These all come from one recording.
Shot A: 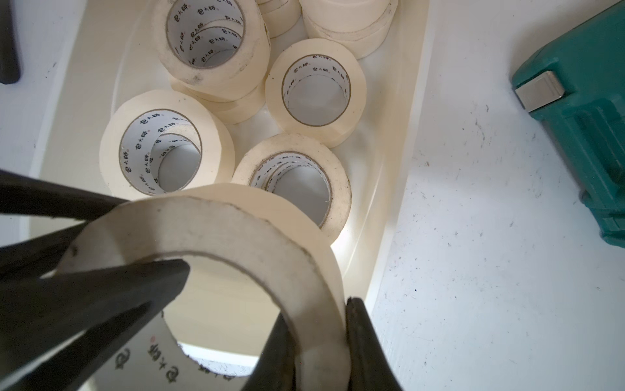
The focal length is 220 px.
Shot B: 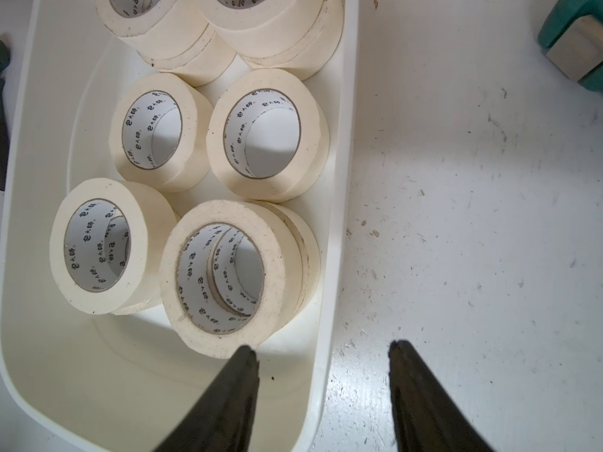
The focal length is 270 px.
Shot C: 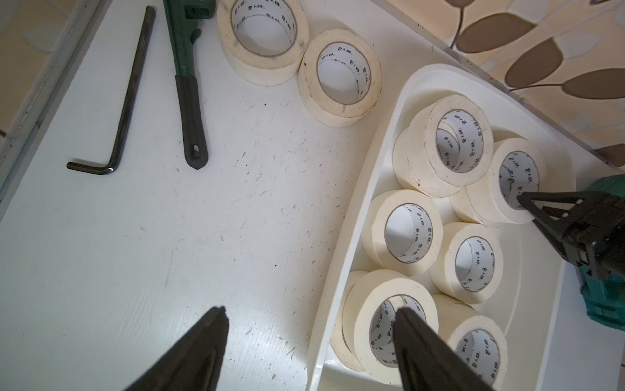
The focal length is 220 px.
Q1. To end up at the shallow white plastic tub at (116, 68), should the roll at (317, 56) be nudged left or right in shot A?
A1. left

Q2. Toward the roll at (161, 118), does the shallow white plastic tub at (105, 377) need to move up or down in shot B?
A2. up

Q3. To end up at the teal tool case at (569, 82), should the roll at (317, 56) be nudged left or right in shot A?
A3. right

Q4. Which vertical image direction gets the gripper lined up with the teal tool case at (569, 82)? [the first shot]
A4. up

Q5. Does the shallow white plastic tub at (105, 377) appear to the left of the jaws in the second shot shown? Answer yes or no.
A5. yes

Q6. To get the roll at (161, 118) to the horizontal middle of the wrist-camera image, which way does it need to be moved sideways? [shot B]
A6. right

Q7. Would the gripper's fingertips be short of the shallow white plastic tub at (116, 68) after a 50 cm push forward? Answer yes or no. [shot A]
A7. no

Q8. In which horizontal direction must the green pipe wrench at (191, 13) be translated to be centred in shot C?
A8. right

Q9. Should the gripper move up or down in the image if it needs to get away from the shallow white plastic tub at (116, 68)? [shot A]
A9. down

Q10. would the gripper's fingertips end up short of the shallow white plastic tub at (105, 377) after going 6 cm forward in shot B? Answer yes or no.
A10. yes

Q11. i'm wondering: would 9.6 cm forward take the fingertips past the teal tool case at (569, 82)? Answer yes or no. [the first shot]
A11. no

